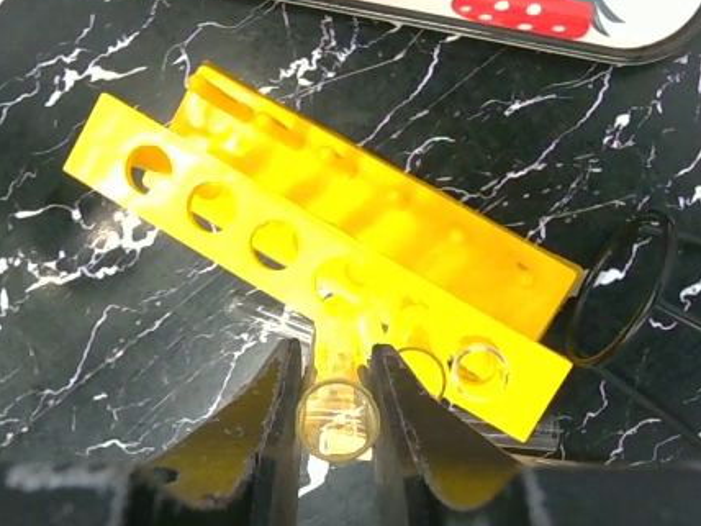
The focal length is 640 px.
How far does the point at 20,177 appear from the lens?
14.89 inches

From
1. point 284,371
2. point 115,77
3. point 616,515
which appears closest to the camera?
point 616,515

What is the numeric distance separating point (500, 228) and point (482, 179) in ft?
0.109

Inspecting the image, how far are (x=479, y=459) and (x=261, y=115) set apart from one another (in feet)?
0.933

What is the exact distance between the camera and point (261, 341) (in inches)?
14.42

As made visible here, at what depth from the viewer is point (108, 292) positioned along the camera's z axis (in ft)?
1.232

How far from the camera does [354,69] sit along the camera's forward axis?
0.351 meters

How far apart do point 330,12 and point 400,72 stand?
5.1cm

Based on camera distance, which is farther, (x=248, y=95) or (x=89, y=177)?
(x=248, y=95)

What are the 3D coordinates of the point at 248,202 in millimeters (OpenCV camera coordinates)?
(-43, -25, 269)

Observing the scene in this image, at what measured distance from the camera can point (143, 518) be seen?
4.1 cm

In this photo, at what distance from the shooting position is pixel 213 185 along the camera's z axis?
0.894 feet

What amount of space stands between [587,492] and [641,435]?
1.155ft

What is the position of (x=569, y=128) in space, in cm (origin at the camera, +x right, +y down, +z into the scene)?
(11.5, -7.1, 34.0)

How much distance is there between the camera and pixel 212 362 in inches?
14.58

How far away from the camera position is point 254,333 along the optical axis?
0.366m

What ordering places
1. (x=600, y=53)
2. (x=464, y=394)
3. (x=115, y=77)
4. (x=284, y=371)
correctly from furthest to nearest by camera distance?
(x=115, y=77), (x=600, y=53), (x=464, y=394), (x=284, y=371)

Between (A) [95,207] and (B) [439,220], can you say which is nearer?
(B) [439,220]

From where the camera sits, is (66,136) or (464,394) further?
(66,136)

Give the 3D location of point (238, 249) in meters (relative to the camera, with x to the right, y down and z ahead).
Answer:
(-0.047, -0.005, 0.270)

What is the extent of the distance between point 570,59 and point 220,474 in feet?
1.058

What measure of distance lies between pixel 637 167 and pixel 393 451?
0.291 meters

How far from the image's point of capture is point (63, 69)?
37.1 centimetres
